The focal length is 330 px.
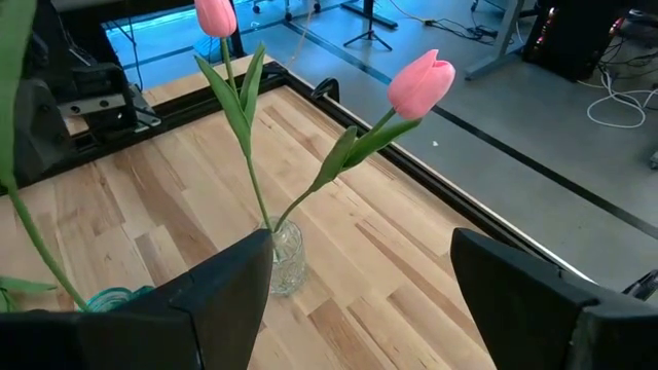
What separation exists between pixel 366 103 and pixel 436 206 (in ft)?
6.272

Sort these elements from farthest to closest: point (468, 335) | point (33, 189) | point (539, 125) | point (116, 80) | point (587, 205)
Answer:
point (539, 125) → point (587, 205) → point (33, 189) → point (116, 80) → point (468, 335)

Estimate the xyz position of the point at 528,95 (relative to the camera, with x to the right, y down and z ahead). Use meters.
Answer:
(1.414, -0.662, 2.421)

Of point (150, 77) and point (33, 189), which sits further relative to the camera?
point (150, 77)

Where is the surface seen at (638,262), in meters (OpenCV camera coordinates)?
(1.343, 0.339, 1.465)

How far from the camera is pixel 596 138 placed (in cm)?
207.9

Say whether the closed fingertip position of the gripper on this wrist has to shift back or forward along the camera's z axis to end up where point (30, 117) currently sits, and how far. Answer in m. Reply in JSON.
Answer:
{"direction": "forward", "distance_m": 0.110}

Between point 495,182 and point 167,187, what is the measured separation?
5.610ft

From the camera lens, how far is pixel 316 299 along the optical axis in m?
0.423

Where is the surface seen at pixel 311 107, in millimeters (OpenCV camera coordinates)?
(-51, -168, 718)

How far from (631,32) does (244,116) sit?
3.614 metres

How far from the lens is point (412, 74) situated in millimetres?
224

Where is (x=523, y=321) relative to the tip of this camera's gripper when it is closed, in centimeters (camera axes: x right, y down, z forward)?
(3.1, 1.1, -3.6)

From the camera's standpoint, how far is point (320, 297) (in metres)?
0.425

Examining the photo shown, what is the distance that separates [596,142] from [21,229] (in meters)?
2.623

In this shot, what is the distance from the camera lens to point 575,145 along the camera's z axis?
6.674 feet

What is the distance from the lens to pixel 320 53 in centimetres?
285.2

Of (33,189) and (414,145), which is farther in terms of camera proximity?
(414,145)

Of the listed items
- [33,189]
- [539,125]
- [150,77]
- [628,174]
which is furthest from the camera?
[150,77]

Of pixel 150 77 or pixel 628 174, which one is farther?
pixel 150 77

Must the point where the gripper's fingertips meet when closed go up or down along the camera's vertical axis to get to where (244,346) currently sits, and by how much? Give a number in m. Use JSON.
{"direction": "down", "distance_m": 0.021}

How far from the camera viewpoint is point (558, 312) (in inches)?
2.47

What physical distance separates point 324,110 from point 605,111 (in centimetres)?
247.1

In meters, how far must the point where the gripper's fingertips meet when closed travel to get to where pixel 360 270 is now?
0.355

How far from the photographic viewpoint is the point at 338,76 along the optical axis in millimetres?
2587

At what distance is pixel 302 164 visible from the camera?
1.949 ft

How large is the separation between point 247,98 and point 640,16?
3542 mm
